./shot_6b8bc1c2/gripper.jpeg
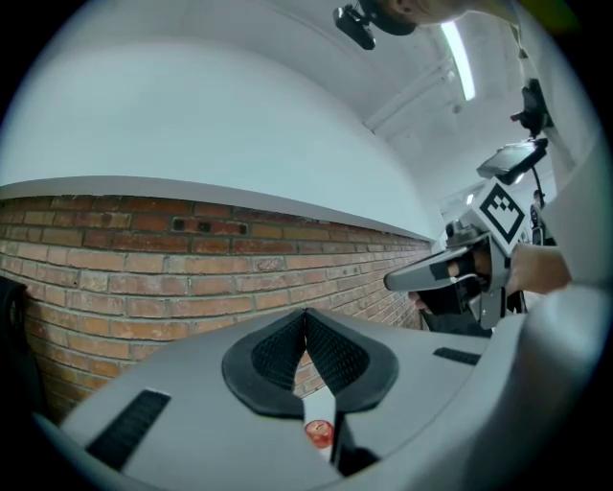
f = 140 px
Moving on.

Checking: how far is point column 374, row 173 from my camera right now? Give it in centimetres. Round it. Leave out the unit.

90

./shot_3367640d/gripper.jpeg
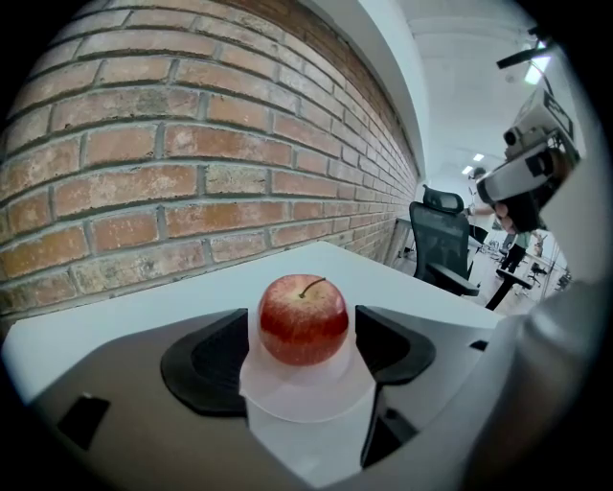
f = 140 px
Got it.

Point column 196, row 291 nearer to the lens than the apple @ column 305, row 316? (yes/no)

no

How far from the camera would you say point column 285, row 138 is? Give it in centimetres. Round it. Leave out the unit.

25

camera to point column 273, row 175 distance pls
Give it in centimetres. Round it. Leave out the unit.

26

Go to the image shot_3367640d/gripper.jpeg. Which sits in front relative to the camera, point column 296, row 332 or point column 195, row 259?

point column 296, row 332

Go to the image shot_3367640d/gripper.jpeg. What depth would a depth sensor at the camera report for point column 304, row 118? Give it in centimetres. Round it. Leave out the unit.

26

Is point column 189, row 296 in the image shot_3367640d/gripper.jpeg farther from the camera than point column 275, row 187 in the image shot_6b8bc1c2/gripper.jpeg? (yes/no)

no

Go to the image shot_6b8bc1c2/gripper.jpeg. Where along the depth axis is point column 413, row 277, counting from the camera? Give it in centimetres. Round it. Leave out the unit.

14

